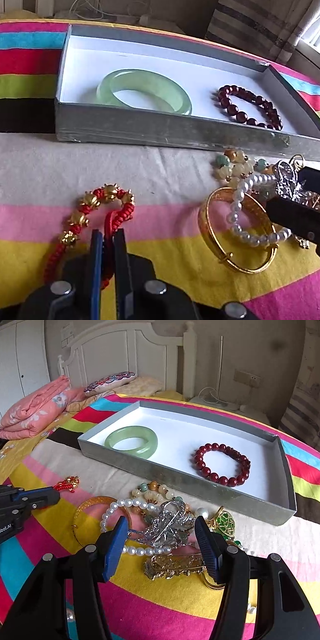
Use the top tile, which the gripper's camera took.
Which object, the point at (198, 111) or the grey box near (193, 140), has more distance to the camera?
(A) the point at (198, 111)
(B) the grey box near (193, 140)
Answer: A
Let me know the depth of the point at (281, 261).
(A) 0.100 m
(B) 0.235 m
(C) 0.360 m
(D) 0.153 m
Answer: D
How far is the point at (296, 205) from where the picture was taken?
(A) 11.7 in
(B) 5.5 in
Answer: B
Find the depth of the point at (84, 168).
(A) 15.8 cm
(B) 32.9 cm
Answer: A
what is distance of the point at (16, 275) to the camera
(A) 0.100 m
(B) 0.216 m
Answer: A
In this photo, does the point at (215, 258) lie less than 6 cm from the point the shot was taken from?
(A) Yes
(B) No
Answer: B
